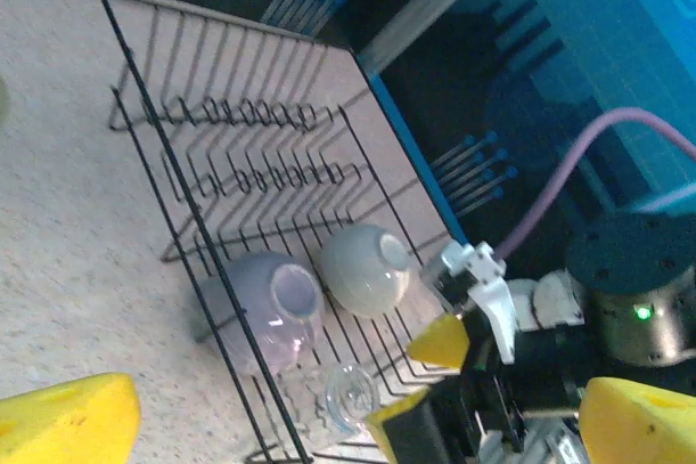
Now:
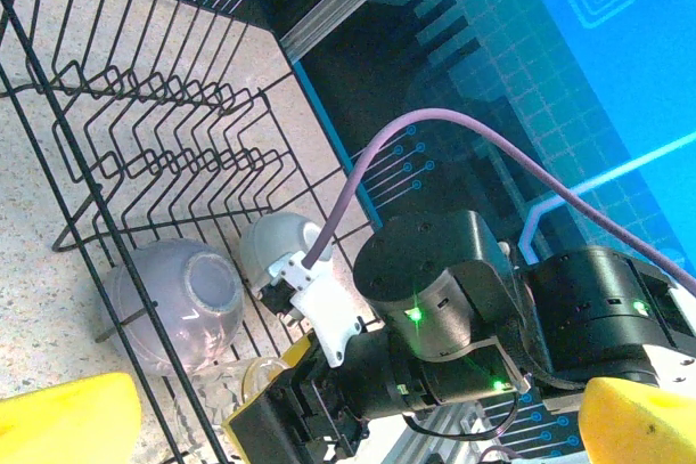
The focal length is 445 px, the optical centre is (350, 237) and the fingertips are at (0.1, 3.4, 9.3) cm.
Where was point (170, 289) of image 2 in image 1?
[258, 297]
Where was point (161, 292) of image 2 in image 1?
[250, 300]
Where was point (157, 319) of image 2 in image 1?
[246, 325]
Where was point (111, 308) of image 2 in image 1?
[208, 313]
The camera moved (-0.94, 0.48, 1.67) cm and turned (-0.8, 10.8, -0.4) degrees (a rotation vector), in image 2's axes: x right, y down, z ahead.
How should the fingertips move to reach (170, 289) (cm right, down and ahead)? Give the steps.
Same point in image 1: (258, 297)
Lens distortion: small
With the camera's turn undone = (258, 297) rotated by (0.8, -10.8, 0.4) degrees = (166, 293)
Shift in x = 166 - 170 = -4 px, too small to triangulate
Estimated depth ≈ 32.3 cm
Right of the camera ≈ -13.2 cm
Down from the camera ≈ 3.7 cm
Offset = (right, down, depth) - fingertips = (-13.2, 3.7, 32.3) - (0.1, 3.4, 9.3) = (-13.3, 0.3, 23.0) cm
If I closed now, would that point be between the fingertips? no
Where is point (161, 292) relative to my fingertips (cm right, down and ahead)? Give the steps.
Same point in image 1: (250, 300)
Lens distortion: small
With the camera's turn undone = (250, 300) rotated by (0.8, -10.8, 0.4) degrees = (157, 296)
Shift in x = 157 - 161 = -4 px, too small to triangulate
Estimated depth ≈ 32.1 cm
Right of the camera ≈ -13.8 cm
Down from the camera ≈ 4.0 cm
Offset = (right, down, depth) - fingertips = (-13.8, 4.0, 32.1) - (0.1, 3.4, 9.3) = (-13.9, 0.6, 22.8) cm
If I closed now, would that point be between the fingertips? no
